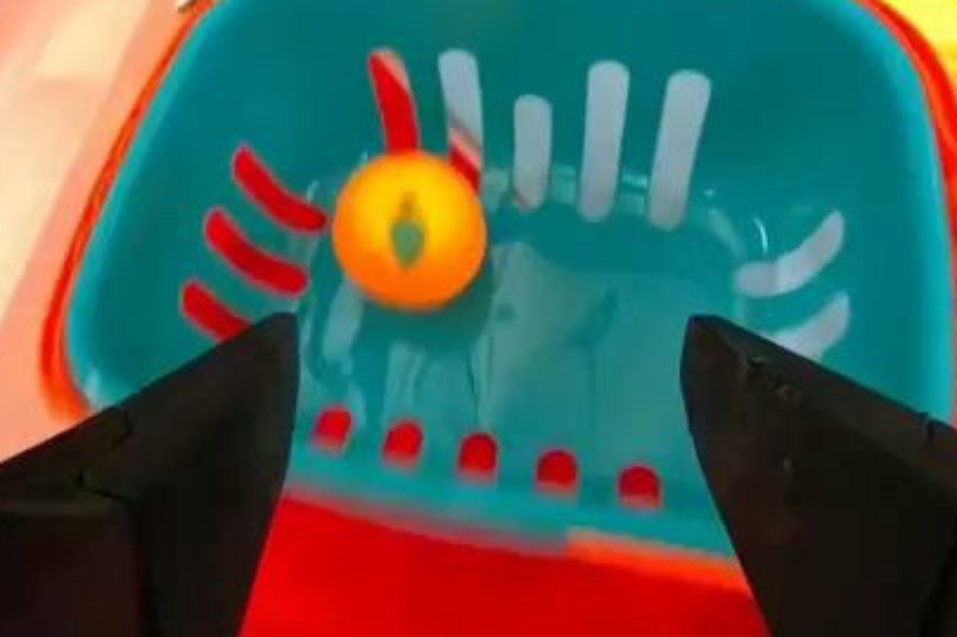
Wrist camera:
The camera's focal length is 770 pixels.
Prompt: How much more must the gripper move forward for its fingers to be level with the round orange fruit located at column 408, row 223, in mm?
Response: 140 millimeters.

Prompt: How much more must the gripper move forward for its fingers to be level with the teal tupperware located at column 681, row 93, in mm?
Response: 158 millimeters.

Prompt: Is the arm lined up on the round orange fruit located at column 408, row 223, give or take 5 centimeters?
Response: Yes.

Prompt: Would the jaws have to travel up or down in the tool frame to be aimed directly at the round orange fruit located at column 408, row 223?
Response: Down.

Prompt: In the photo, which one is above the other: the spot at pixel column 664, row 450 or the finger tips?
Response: The finger tips.

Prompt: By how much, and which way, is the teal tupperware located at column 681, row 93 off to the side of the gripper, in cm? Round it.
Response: Right: 8 centimeters.

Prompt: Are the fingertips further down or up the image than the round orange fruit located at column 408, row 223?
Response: Down.

